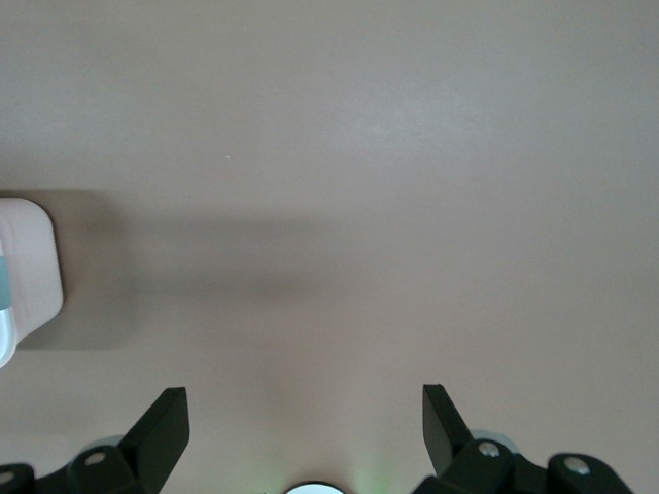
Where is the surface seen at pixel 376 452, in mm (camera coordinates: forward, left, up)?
(681, -76, -350)

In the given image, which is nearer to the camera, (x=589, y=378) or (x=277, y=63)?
(x=277, y=63)

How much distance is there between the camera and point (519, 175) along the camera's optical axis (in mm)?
574

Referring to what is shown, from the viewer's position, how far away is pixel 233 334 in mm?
640

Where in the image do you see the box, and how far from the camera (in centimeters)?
[26, 272], 52.2 centimeters

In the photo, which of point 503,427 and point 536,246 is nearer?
point 536,246

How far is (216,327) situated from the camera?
0.638 meters

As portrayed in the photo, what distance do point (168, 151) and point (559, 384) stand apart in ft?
2.339

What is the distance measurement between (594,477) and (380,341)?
0.553 meters

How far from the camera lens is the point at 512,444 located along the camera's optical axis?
2.161 feet

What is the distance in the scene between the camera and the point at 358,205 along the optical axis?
0.590m

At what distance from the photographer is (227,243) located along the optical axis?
60.8 cm

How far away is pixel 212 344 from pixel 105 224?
248mm

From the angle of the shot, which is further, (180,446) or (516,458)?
(180,446)

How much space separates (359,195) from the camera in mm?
587

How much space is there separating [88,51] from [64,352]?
470 millimetres

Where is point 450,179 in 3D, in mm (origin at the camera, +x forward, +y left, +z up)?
(578, -172, 100)

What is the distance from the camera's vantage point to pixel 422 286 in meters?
0.614
